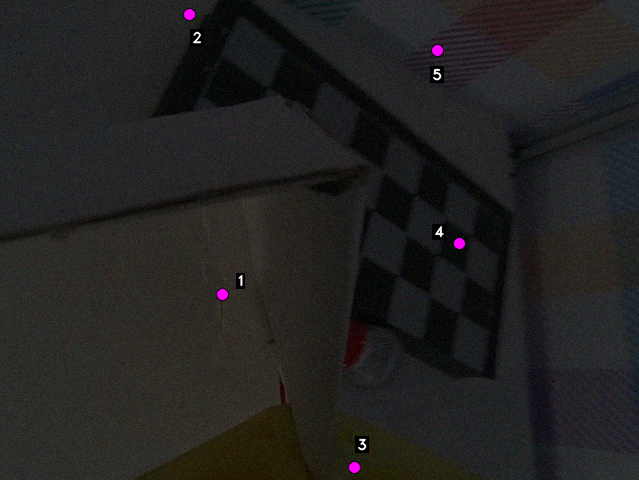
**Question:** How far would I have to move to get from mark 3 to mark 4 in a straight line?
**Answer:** 40.6 cm

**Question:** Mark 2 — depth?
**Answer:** 37.9 cm

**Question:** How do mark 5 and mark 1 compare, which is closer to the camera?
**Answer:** mark 1

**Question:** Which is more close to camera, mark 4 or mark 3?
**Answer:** mark 3

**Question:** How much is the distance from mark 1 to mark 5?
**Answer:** 35.5 cm

